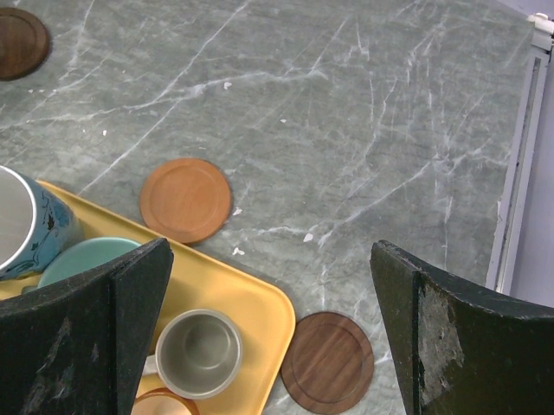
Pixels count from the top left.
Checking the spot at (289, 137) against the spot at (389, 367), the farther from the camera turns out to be the spot at (289, 137).
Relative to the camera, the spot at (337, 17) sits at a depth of 42.3 cm.
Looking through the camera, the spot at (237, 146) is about 36.8 cm away.
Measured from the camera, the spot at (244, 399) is 30.5 cm away.
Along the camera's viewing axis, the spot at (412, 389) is 10.2 cm out.
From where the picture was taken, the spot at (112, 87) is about 37.1 cm away.
